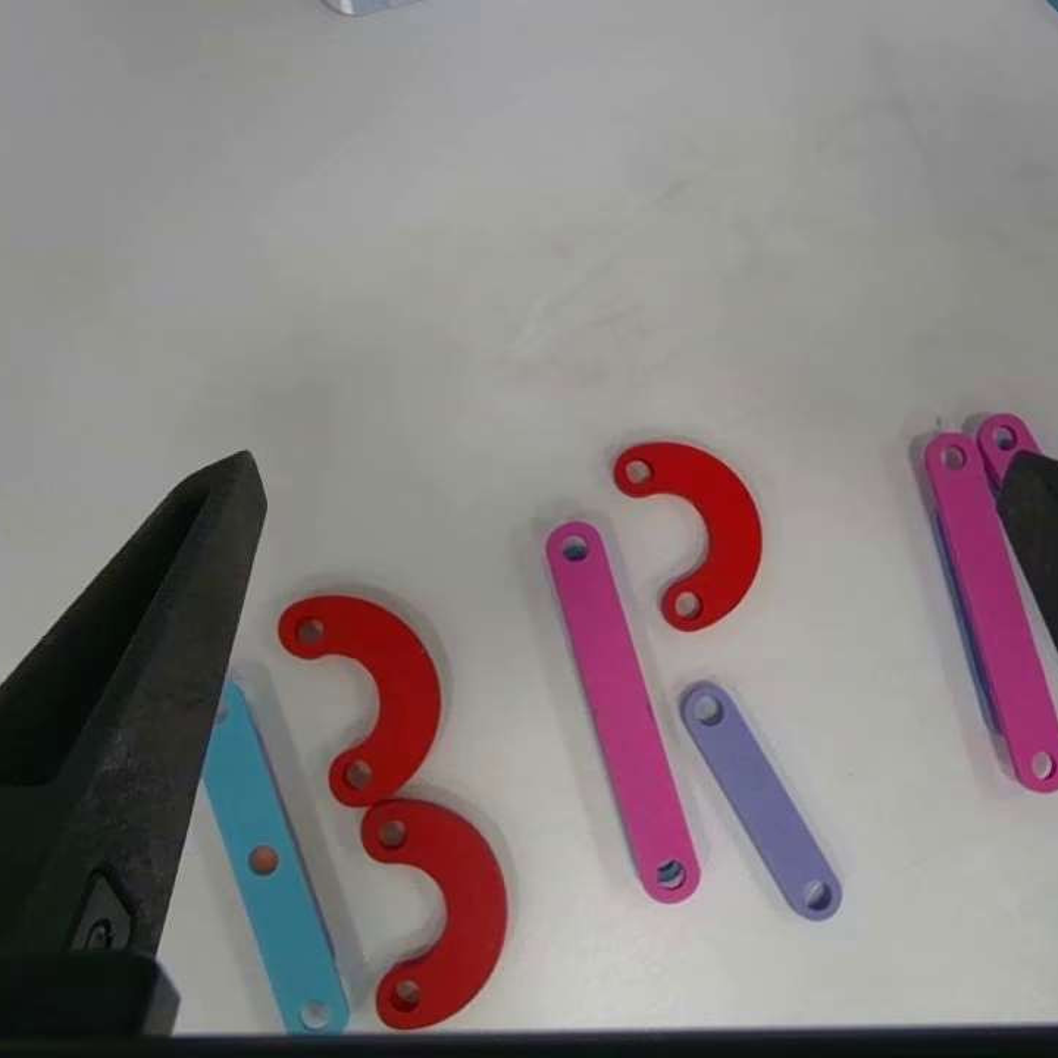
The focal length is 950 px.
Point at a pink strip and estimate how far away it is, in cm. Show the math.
Position in the image: (578, 556)
Edge pixels: (567, 523), (676, 901)
Size in pixels = √((676 - 567)² + (901 - 523)²) = 393 px
Actual size ≈ 13.2 cm
Depth = focal length · actual size / size in pixels = 950 · 13.2 / 393 = 31.9 cm
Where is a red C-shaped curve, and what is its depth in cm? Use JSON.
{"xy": [343, 626], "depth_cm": 32.1}
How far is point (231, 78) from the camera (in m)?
0.36
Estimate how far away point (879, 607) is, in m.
0.34
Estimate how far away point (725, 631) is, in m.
0.34
